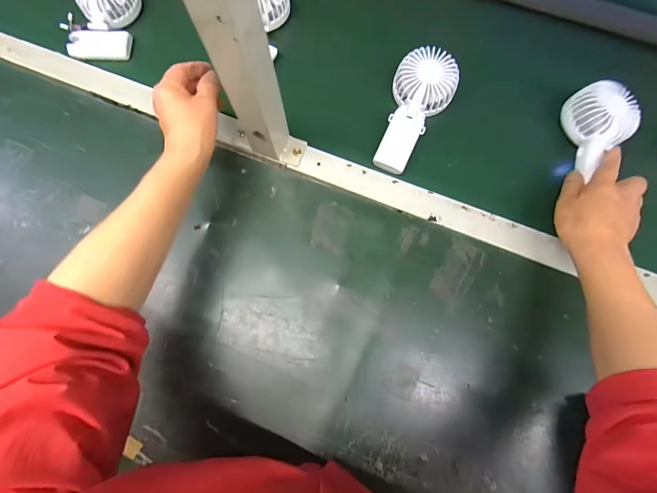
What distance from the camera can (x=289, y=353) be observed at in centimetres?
39.2

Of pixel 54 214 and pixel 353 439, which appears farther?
pixel 54 214

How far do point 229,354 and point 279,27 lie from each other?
1.607 ft

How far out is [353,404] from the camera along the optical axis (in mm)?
378

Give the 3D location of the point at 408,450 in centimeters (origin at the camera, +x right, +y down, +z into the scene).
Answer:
(9.0, 23.0, 36.6)

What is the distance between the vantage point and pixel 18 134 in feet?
1.565

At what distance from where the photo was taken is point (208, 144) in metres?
0.359

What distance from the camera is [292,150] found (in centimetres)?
45.0

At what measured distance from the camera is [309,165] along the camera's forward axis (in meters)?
0.449

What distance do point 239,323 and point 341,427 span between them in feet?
0.562

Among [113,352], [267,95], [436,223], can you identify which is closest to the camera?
[113,352]

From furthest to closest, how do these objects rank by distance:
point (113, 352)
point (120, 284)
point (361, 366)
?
1. point (361, 366)
2. point (120, 284)
3. point (113, 352)

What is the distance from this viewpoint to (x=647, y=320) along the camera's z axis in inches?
11.15

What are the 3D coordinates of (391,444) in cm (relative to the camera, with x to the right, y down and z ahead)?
(7.1, 22.5, 36.7)

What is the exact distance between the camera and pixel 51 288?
10.25 inches

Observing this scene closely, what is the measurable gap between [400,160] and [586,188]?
21.9 centimetres

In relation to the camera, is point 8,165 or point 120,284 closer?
point 120,284

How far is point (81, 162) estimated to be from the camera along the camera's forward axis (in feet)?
1.513

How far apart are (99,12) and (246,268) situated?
453 millimetres

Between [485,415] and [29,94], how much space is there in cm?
76.2

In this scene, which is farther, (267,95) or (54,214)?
(54,214)

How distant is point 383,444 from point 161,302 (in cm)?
31.6

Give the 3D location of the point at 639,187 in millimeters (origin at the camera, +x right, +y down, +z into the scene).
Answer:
(356, -68, 371)
